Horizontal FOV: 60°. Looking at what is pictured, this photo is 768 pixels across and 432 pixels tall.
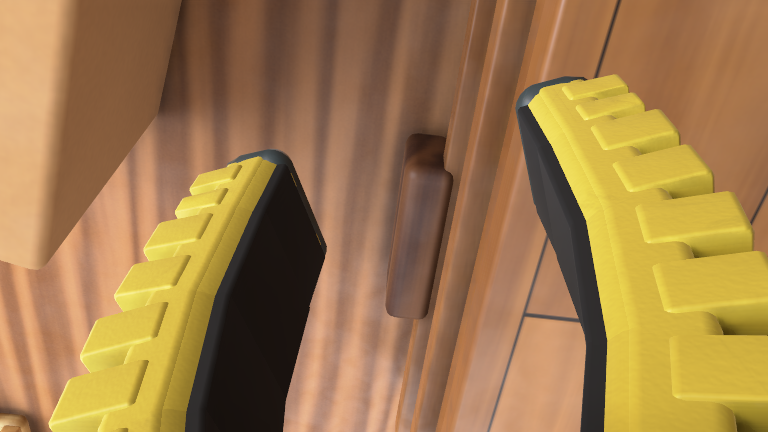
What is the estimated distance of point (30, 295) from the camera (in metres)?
0.70

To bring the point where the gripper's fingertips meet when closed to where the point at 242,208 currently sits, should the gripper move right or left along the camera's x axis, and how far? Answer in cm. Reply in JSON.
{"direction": "left", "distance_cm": 3.2}

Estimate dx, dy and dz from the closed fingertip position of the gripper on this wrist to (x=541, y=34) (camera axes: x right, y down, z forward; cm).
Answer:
(5.2, -6.1, 10.8)

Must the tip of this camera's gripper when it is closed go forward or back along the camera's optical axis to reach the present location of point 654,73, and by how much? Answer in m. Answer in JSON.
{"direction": "forward", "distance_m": 0.100}

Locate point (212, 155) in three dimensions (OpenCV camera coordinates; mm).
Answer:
(-153, -54, 598)

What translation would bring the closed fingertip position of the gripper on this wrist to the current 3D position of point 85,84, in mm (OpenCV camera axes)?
(-165, -64, 216)

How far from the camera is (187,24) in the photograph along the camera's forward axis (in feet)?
1.75

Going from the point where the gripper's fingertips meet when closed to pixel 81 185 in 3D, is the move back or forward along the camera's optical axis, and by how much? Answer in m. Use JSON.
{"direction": "forward", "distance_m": 0.273}

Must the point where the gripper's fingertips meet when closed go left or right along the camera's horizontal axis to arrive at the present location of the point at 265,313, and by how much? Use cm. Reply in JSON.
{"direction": "left", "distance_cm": 2.7}

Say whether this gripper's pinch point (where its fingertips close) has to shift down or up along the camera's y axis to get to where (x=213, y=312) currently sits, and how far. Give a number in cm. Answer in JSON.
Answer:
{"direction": "down", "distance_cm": 2.0}

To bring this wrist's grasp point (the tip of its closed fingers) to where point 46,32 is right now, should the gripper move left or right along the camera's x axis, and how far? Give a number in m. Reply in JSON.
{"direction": "left", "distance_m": 0.163}

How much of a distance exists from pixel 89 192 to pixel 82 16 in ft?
0.49

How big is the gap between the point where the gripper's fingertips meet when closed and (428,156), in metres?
0.40

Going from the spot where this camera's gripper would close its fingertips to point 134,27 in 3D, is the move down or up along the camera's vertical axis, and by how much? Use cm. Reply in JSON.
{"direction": "up", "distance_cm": 11.0}

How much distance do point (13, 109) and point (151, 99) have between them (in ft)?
0.64

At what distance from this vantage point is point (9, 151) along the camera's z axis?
1.142ft

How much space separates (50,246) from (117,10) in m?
0.14

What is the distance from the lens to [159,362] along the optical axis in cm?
9.2

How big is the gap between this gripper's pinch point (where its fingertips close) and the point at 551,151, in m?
0.04

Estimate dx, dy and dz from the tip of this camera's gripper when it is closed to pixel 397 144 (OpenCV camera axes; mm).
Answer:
(5, -57, 444)
